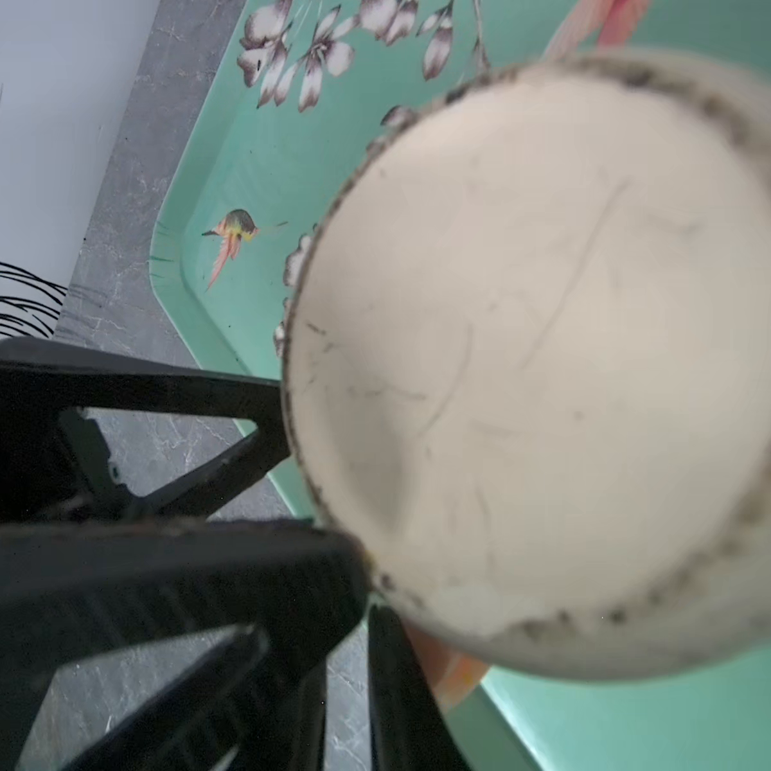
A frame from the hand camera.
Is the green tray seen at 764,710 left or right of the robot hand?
I'm going with right.
